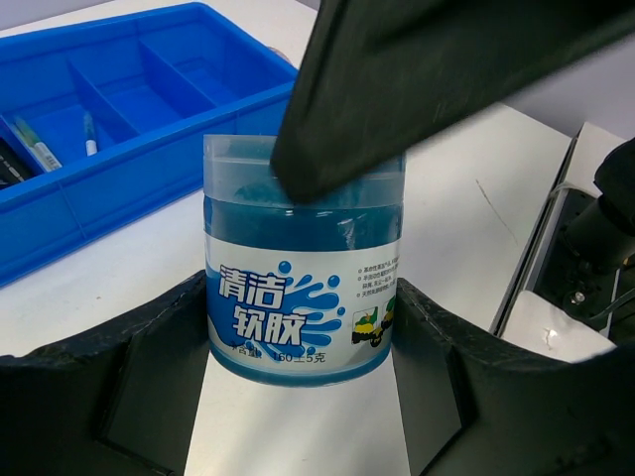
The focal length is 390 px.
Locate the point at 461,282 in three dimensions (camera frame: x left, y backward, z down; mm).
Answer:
(-143, -385, 40)

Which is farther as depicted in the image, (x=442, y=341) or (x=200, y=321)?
(x=200, y=321)

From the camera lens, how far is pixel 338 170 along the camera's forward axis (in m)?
0.080

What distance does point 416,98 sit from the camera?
0.075 metres

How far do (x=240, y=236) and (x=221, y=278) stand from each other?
0.015 m

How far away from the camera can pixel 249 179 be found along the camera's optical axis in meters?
0.098

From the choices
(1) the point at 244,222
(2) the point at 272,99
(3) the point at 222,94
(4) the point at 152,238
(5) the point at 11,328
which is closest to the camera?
(1) the point at 244,222

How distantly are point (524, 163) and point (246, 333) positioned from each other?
548mm

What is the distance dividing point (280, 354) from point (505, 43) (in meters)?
0.075

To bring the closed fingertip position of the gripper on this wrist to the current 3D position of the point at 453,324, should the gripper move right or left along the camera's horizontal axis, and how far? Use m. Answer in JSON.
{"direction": "right", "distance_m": 0.040}

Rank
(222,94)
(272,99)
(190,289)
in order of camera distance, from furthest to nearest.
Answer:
(222,94) > (272,99) > (190,289)

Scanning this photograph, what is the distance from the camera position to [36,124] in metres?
0.407

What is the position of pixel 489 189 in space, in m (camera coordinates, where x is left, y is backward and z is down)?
(-0.213, -0.480, -0.064)

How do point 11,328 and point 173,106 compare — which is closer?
point 11,328

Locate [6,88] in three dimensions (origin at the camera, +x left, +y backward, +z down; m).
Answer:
(0.305, -0.378, -0.150)

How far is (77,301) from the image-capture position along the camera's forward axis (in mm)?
305

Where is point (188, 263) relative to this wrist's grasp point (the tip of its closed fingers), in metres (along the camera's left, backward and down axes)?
(0.108, -0.194, 0.003)

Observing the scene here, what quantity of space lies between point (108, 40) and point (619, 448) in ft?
1.681

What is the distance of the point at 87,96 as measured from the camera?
403 millimetres

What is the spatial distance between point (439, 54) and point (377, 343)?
7.9 cm

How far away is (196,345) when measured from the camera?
0.115 metres

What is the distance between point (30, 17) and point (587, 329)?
0.781m

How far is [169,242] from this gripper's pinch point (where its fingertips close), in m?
0.243

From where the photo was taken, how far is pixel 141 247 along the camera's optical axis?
345 millimetres

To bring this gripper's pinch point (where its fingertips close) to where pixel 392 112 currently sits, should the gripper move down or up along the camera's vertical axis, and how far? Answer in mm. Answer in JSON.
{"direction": "up", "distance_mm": 42}

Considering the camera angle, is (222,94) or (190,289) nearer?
(190,289)

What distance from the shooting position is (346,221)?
0.098 meters
